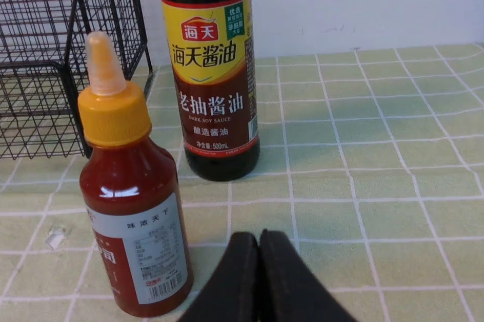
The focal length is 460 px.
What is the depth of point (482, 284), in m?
0.291
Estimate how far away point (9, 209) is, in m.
0.381
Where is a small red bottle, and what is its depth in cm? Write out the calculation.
Location: (134, 209)
Edges: (79, 181), (176, 166)
Size in the image = sqrt((176 - 79)^2 + (181 - 166)^2) = 98 px
Physical size: about 5.0 cm
Depth = focal length * physical size / size in the image = 460 * 5.0 / 98 = 23.5 cm
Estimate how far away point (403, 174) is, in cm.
38.3
